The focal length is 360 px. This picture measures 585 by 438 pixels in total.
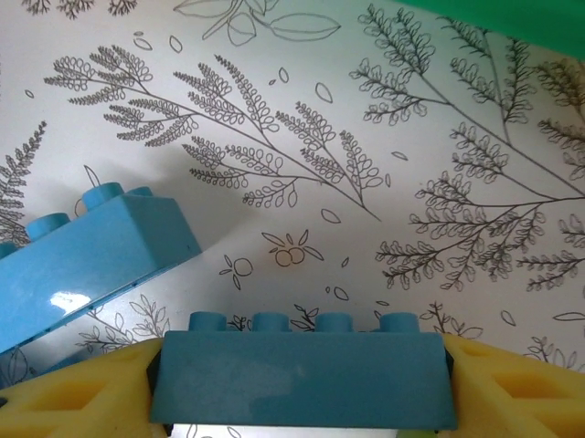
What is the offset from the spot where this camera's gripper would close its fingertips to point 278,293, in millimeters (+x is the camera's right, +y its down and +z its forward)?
(-6, -13, 16)

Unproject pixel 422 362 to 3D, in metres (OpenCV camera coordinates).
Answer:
(0.027, 0.030, 0.074)

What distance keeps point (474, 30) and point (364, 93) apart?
1.46 inches

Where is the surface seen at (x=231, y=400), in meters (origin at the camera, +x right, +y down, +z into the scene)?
(-0.013, 0.037, 0.073)

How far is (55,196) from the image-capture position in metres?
0.112

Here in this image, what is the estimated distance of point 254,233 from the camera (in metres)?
0.109

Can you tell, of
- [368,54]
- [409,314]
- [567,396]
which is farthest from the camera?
[368,54]

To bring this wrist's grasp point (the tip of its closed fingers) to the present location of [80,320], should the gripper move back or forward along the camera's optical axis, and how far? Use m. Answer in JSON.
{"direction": "forward", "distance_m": 0.019}

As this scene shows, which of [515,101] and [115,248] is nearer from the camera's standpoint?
[115,248]

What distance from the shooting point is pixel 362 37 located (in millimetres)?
105

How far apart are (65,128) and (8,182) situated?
0.084 feet

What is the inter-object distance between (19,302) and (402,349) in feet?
0.283

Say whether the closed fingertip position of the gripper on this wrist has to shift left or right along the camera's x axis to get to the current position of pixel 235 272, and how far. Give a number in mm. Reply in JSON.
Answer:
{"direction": "left", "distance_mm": 19}

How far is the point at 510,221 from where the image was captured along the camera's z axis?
0.344 feet

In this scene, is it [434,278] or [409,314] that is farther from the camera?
[434,278]

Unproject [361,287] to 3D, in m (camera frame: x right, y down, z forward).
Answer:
(0.020, 0.021, 0.108)

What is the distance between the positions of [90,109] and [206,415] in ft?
0.312

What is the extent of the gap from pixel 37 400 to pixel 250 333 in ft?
0.133

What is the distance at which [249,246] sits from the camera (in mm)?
109

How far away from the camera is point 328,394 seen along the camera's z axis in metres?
0.072

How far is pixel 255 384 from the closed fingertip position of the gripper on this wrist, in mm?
22

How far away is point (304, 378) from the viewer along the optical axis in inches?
2.90

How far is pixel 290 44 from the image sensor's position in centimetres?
10.7

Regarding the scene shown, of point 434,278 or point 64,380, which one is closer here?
point 64,380

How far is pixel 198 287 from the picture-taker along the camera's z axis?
0.110 meters

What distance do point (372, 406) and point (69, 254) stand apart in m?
0.073

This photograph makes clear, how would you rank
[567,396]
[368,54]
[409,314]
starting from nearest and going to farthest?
[567,396]
[409,314]
[368,54]
